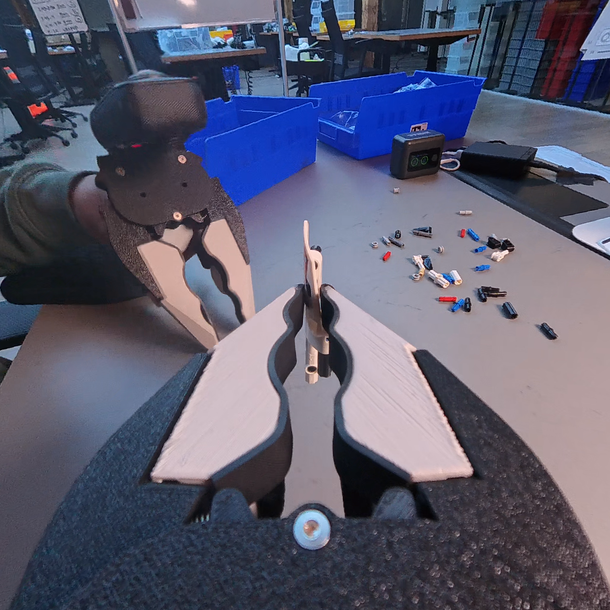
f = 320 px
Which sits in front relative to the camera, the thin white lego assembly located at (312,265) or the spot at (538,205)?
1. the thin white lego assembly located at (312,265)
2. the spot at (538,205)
1. the thin white lego assembly located at (312,265)
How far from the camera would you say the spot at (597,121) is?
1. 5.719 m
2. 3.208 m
2. 3.208 m
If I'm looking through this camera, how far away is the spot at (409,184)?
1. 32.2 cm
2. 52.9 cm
2. 52.9 cm
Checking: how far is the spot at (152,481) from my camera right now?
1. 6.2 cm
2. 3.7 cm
1. 6.2 cm
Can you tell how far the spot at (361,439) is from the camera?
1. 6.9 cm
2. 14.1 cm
1. 6.9 cm
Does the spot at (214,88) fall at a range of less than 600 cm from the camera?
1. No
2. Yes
2. Yes
